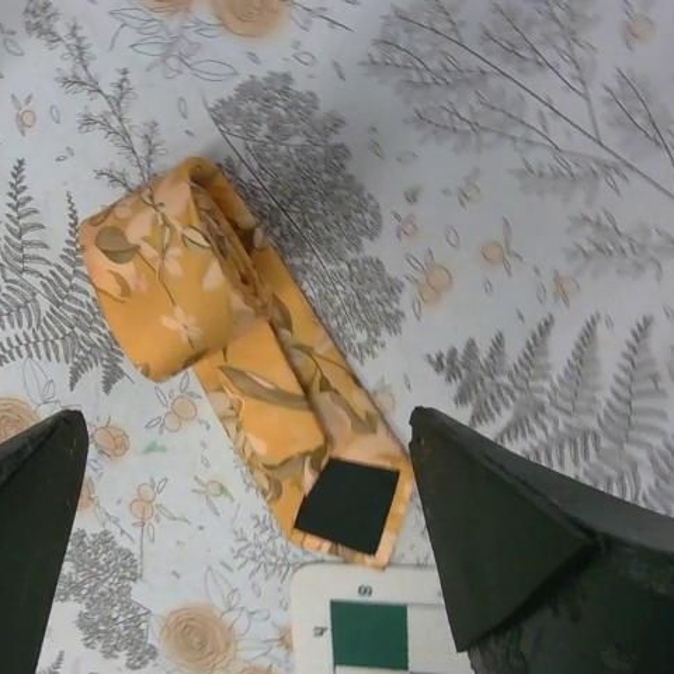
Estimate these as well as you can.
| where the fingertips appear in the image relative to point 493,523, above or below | above |
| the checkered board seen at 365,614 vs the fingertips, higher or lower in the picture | lower |
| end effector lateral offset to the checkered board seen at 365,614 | right: 6 centimetres |
